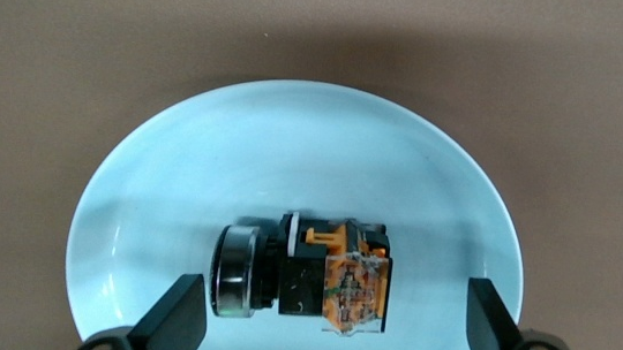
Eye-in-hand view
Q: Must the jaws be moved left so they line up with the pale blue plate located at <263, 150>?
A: yes
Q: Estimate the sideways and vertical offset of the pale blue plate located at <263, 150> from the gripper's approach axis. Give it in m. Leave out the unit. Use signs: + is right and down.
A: -0.032, -0.048
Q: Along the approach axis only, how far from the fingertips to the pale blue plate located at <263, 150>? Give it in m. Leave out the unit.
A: 0.022
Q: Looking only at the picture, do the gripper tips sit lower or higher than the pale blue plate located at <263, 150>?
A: lower
